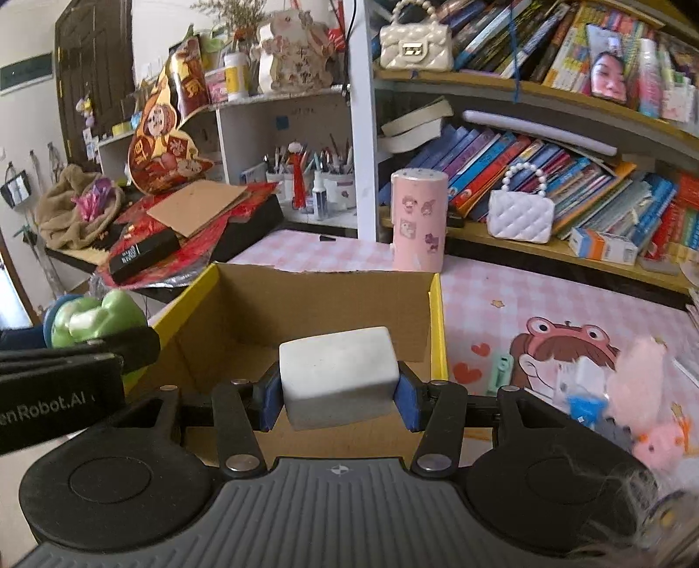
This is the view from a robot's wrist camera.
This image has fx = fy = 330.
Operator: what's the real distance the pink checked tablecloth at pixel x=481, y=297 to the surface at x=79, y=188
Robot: 127.6 cm.
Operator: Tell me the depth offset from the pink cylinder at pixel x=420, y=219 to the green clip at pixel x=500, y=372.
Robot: -14.7 cm.
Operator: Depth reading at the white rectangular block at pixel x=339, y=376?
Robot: 12.1 cm.
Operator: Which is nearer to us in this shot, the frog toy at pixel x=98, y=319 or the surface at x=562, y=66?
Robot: The frog toy at pixel x=98, y=319.
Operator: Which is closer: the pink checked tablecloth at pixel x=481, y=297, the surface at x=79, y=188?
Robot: The pink checked tablecloth at pixel x=481, y=297.
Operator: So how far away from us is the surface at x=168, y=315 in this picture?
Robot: 26.9 cm.
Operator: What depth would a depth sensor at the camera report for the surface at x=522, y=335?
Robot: 39.1 cm.
